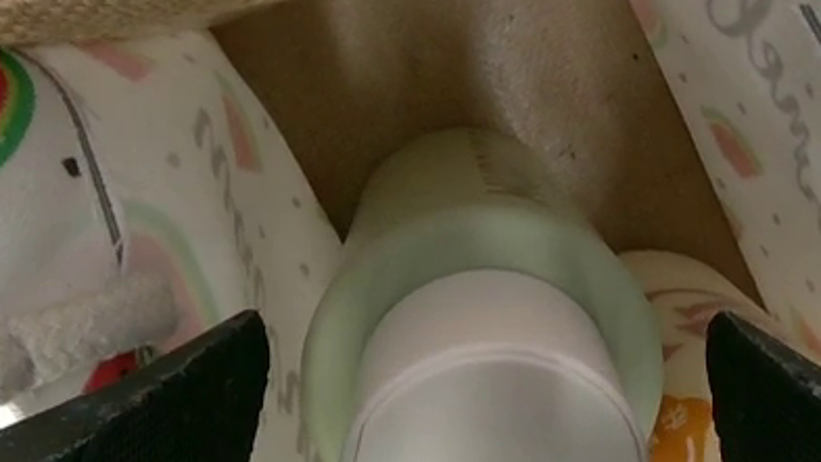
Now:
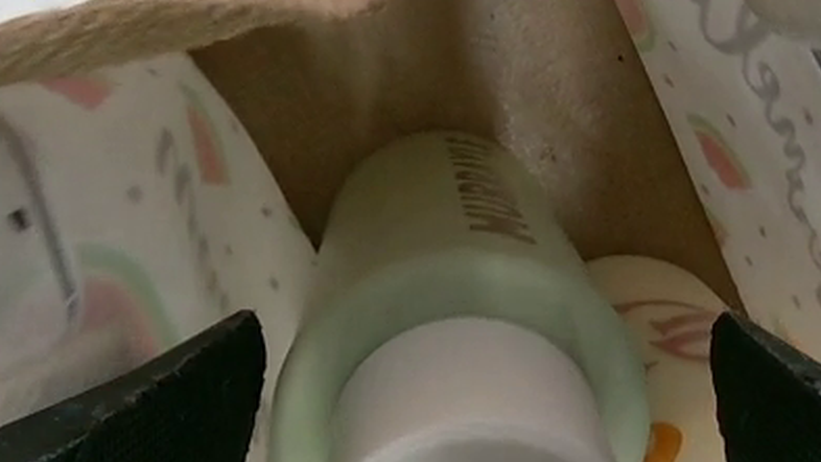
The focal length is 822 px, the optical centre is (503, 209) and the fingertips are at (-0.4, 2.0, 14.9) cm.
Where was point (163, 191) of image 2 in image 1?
[201, 162]
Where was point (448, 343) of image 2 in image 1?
[468, 290]
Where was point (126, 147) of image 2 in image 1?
[166, 117]
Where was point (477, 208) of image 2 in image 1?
[495, 178]
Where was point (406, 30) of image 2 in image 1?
[429, 29]
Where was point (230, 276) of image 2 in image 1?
[263, 256]
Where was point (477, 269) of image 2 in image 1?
[493, 225]
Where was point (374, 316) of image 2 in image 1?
[397, 271]
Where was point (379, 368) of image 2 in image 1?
[400, 320]
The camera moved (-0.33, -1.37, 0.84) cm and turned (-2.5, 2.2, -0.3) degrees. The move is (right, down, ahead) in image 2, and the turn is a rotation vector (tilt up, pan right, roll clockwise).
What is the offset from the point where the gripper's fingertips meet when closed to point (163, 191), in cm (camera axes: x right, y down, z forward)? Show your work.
Same point in image 1: (201, 162)
Lens distortion: small
Without the rotation = (201, 162) rotated by (2.5, -2.2, 0.3) degrees = (164, 123)
Disparity in y = 123 - 191 = -68 px
Pixels from centre = 123 - 209 = -86 px
Depth = (focal length · move down - pixels from centre · move ahead) / disparity = (822 · (-1.37) - (-86) · 0.84) / (-68) = (-1126.14 - (-72.24)) / (-68) = -1053.9 / (-68) = 15.5 cm
Right of the camera = (x - centre x) · depth / focal length = (163 - 503) · 15.5 / 822 = -6.4 cm
Down from the camera = (y - centre y) · depth / focal length = (191 - 209) · 15.5 / 822 = -0.3 cm
From the fingertips = (right, down, depth) - fingertips = (-6.4, -0.3, 15.5) - (-0.4, 2.0, 14.9) = (-6.0, -2.3, 0.6) cm
Between the fingers? no
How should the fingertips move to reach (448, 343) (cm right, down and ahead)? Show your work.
Same point in image 1: (468, 290)
Lens distortion: small
Without the rotation = (468, 290) rotated by (2.5, -2.2, 0.3) degrees = (436, 254)
Disparity in y = 254 - 343 = -89 px
Pixels from centre = 254 - 209 = 45 px
Depth = (focal length · move down - pixels from centre · move ahead) / disparity = (822 · (-1.37) - 45 · 0.84) / (-89) = (-1126.14 - 37.8) / (-89) = -1163.94 / (-89) = 13.1 cm
Right of the camera = (x - centre x) · depth / focal length = (448 - 503) · 13.1 / 822 = -0.9 cm
Down from the camera = (y - centre y) · depth / focal length = (343 - 209) · 13.1 / 822 = 2.1 cm
From the fingertips = (right, down, depth) - fingertips = (-0.9, 2.1, 13.1) - (-0.4, 2.0, 14.9) = (-0.5, 0.1, -1.8) cm
Between the fingers? maybe
